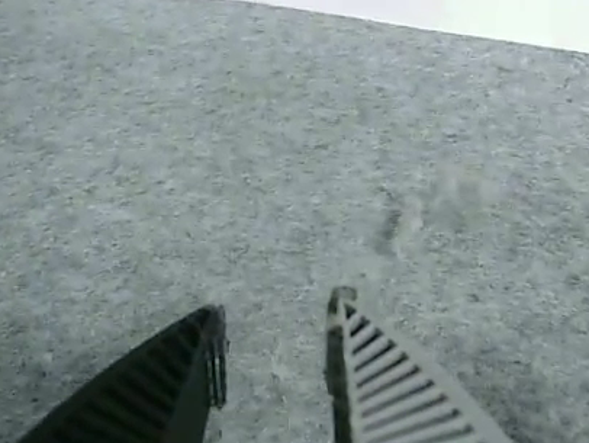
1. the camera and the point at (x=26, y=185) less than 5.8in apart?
Nope
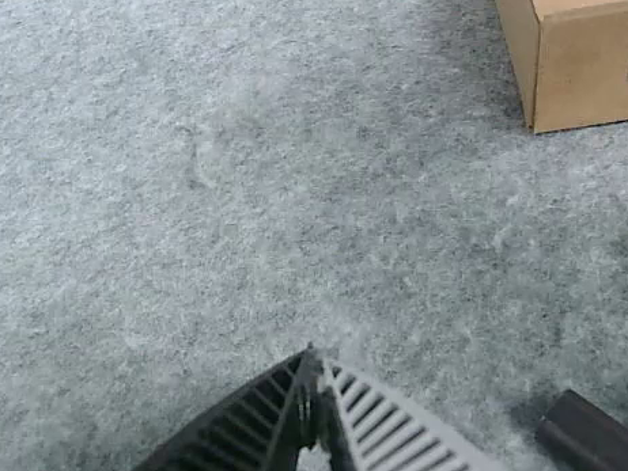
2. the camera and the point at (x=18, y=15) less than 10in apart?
Nope
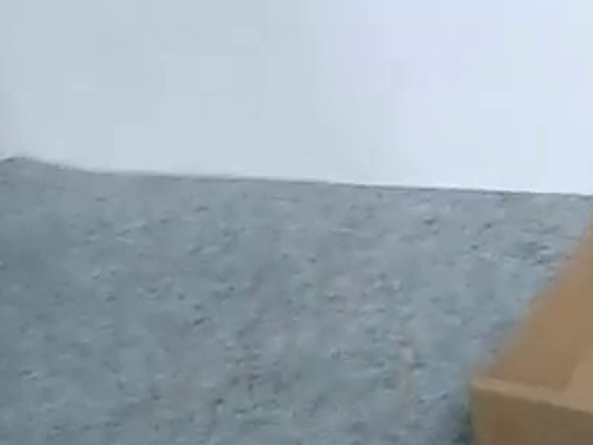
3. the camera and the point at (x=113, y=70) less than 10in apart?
Nope
